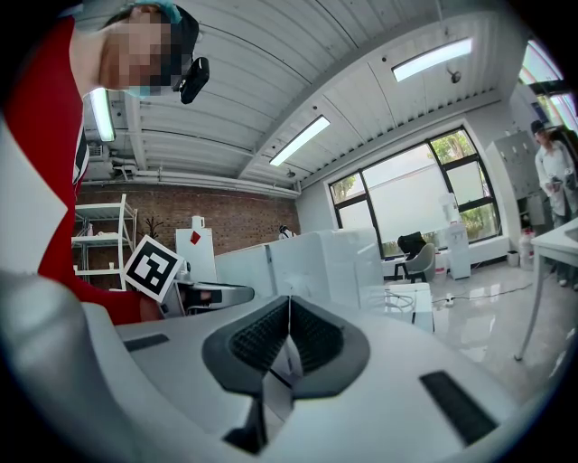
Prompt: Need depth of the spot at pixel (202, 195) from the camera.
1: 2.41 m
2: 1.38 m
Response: 1: 2.41 m

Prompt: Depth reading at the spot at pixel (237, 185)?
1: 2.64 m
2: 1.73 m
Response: 1: 2.64 m

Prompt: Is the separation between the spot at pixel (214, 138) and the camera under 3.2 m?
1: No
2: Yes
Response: 2: Yes

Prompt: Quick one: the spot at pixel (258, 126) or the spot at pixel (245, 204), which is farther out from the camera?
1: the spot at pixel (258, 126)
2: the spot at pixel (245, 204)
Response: 2: the spot at pixel (245, 204)

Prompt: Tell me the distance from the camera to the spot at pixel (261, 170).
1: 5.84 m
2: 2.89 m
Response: 2: 2.89 m

